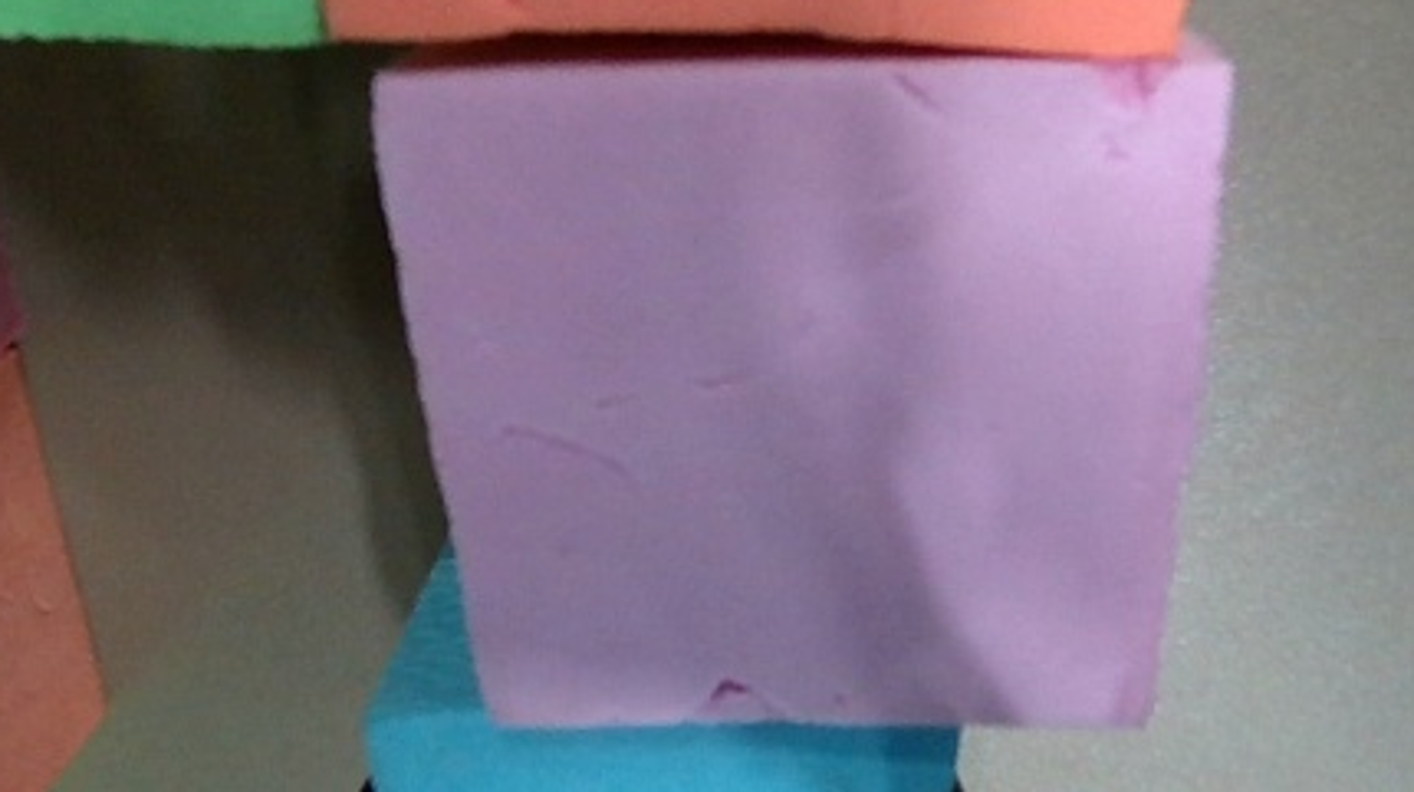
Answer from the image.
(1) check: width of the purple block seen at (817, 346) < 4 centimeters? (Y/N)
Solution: N
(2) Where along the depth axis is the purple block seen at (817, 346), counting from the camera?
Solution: The camera is 8.7 centimeters from the purple block seen at (817, 346).
